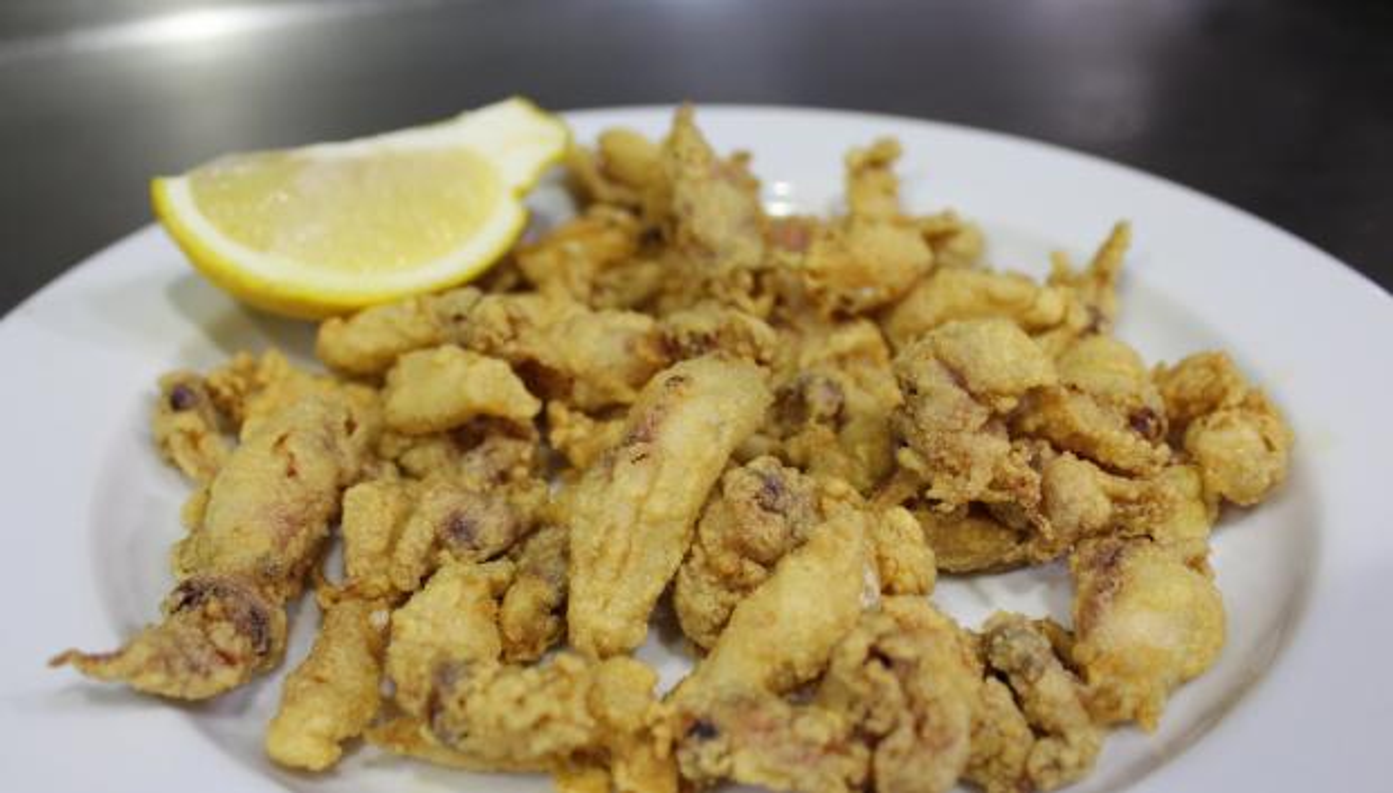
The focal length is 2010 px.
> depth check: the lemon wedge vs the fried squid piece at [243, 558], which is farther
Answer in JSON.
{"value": "lemon wedge"}
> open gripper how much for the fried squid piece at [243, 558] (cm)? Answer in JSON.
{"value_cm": 1.7}
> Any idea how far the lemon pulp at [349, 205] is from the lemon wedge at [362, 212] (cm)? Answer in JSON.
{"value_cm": 0.3}
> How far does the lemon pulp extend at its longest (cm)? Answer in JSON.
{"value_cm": 5.1}
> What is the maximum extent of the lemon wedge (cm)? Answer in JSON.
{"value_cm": 6.8}
